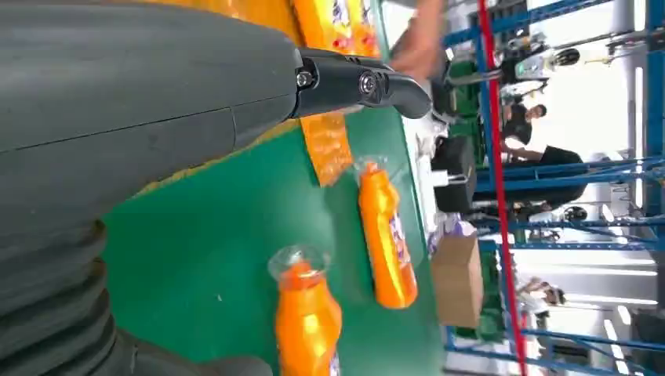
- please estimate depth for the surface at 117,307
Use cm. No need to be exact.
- about 27 centimeters
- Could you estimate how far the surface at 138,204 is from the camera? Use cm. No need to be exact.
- about 29 centimeters
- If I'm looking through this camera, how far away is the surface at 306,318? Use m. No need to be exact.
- about 0.38 meters
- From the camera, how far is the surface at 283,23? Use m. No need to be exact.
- about 0.50 meters
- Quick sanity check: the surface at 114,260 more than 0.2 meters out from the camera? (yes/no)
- yes
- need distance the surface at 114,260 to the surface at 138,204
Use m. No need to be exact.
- about 0.05 meters
